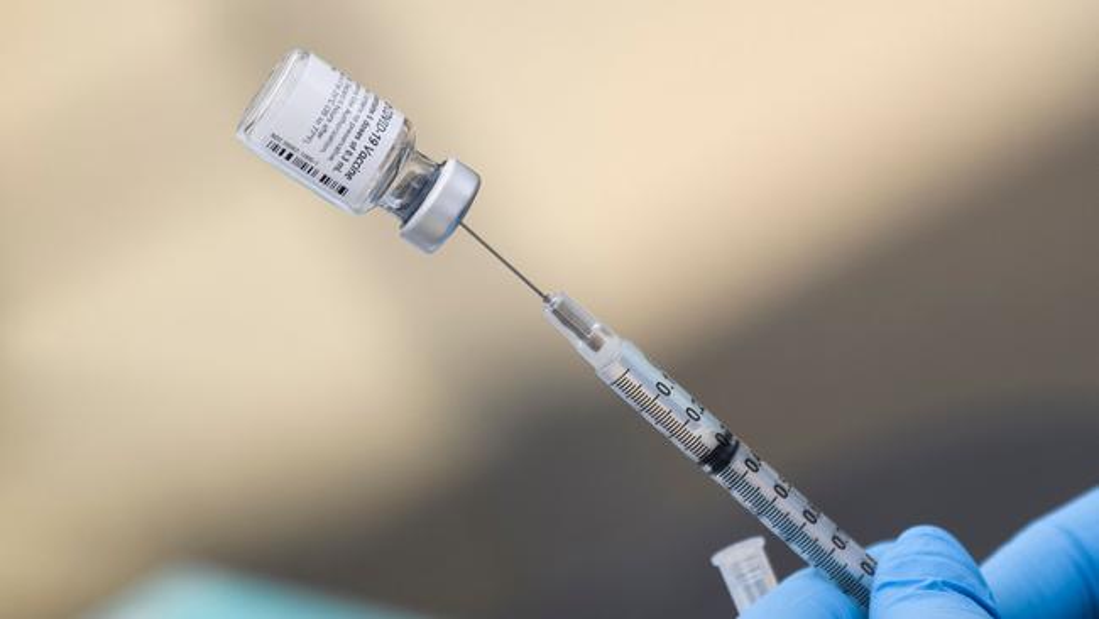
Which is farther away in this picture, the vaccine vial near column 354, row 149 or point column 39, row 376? point column 39, row 376
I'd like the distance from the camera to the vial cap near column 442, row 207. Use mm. 221mm
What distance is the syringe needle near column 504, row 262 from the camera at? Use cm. 21.8cm
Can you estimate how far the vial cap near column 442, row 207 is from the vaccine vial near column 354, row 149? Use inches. 0.6in
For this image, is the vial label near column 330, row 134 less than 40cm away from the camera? yes
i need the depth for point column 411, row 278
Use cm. 30.3cm
